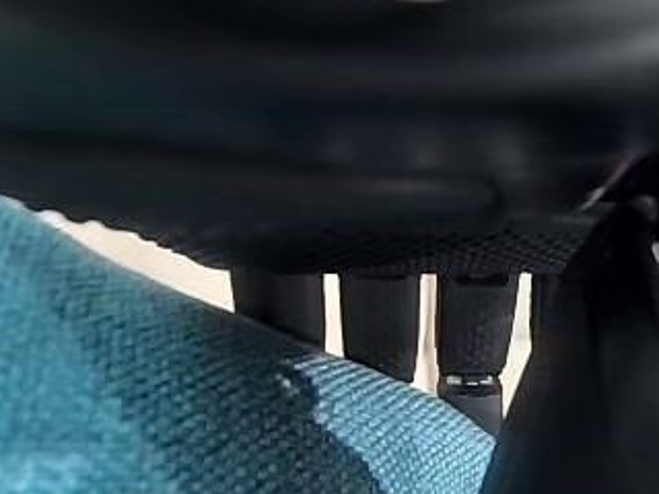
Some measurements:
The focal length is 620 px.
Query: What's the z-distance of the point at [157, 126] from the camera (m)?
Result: 0.065 metres from the camera.
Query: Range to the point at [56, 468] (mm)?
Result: Roughly 87 millimetres.
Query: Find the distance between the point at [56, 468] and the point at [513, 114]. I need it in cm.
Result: Somewhere around 7.3 centimetres.
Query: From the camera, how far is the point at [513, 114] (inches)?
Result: I'd estimate 2.2 inches.
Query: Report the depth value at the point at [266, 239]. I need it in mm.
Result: The depth is 85 millimetres.
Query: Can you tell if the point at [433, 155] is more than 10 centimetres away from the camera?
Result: no
